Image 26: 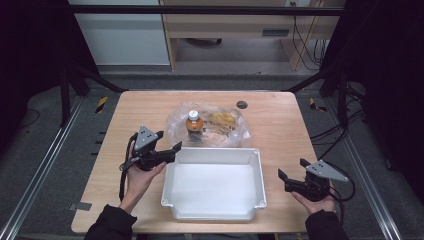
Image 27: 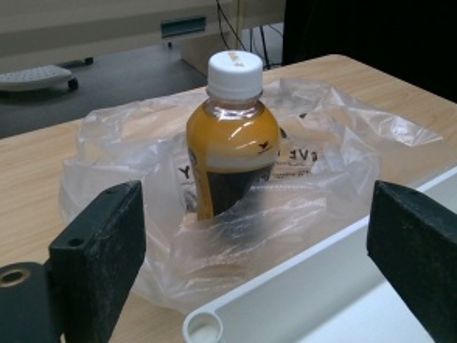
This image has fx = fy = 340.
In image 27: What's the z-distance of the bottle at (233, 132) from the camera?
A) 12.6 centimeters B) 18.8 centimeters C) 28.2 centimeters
B

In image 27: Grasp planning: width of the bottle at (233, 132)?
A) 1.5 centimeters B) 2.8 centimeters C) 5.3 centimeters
C

